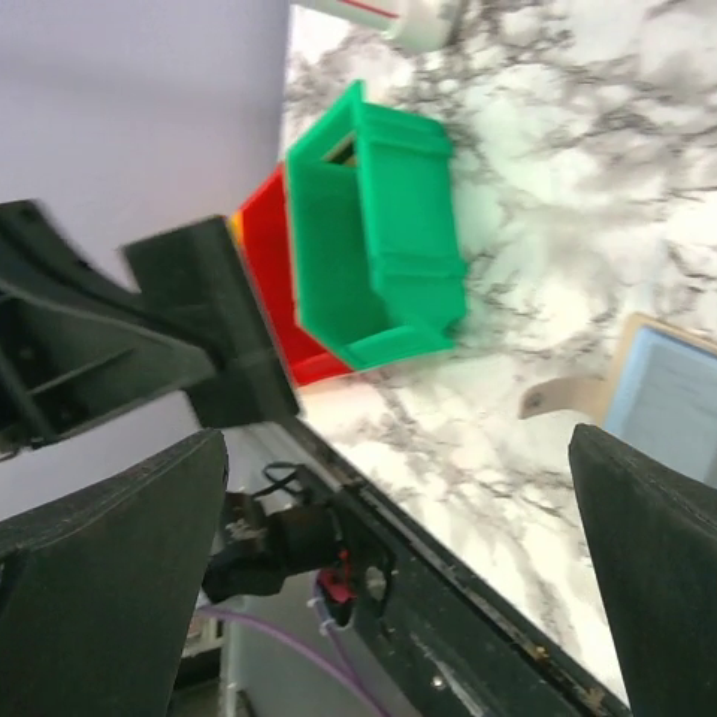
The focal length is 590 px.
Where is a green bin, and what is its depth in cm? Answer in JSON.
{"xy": [378, 265], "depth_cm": 36.5}
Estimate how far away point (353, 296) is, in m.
0.484
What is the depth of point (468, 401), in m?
0.423
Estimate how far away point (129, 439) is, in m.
0.742
